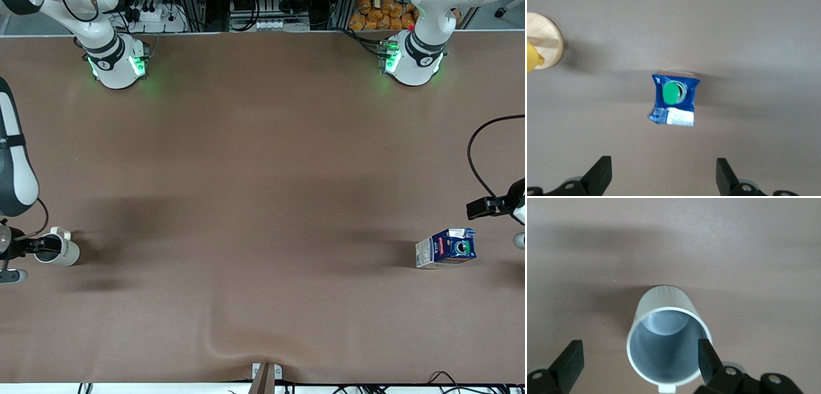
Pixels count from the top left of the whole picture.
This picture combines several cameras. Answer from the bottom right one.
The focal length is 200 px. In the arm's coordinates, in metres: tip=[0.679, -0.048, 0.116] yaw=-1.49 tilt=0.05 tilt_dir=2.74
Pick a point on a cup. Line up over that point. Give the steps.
Cup: at (667, 343)
Where the gripper would land: (648, 296)
Offset right in the picture ≈ 0.026 m
Offset up in the picture ≈ -0.056 m
Picture right, in the arm's axes = (cos(yaw), sin(yaw)) = (cos(-1.49), sin(-1.49)) = (0.081, -0.997)
Picture up, in the arm's axes = (-sin(yaw), cos(yaw)) = (0.997, 0.081)
Move = offset right * picture right + offset up * picture up = 0.026 * (0.081, -0.997) + (-0.056) * (0.997, 0.081) = (-0.054, -0.030) m
Goal = tip + move = (0.679, -0.048) + (-0.054, -0.030) = (0.625, -0.078) m
Length of the move = sqrt((-0.054)^2 + (-0.030)^2) = 0.062 m
Lined up before the move (within 0.02 m)? 0.062 >= 0.02, so no
